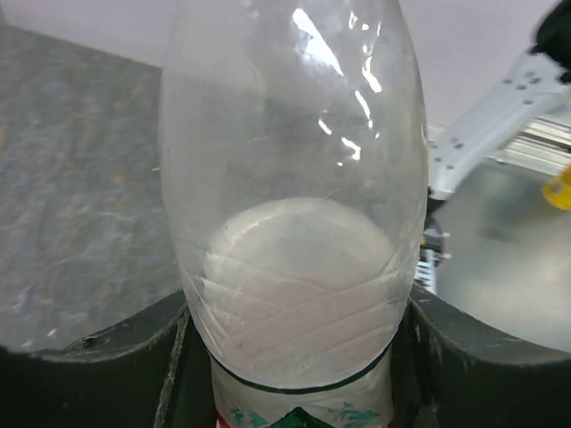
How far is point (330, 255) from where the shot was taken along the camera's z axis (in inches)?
3.45

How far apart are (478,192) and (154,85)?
626mm

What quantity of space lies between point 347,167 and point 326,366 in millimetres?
44

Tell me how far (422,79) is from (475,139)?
13.52 inches

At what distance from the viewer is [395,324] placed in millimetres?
96

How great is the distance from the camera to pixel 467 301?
609mm

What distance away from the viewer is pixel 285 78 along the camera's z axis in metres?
0.089

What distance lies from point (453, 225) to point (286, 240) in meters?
0.667

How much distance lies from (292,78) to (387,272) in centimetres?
4.9

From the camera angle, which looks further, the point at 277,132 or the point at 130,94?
the point at 130,94

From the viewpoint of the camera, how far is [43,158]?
60.6 centimetres

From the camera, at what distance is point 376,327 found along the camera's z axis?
0.090m

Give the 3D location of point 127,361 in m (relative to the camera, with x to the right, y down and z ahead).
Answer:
(-0.024, 0.022, 0.062)

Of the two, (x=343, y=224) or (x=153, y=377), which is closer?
(x=153, y=377)

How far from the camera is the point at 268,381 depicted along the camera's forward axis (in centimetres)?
8.6

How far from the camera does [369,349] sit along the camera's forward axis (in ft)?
0.290

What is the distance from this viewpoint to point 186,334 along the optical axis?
0.292ft

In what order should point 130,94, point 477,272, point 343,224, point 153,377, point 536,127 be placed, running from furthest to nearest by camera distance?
point 536,127
point 130,94
point 477,272
point 343,224
point 153,377

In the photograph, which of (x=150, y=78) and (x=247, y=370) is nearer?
(x=247, y=370)

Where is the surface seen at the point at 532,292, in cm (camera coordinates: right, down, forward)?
(40.4, 12.9, 63.9)

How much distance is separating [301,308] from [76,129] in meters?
0.668

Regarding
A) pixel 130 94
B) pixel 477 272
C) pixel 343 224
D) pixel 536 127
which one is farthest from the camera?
pixel 536 127

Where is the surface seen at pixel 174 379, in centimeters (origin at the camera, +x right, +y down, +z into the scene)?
(-2.2, 3.3, 8.1)
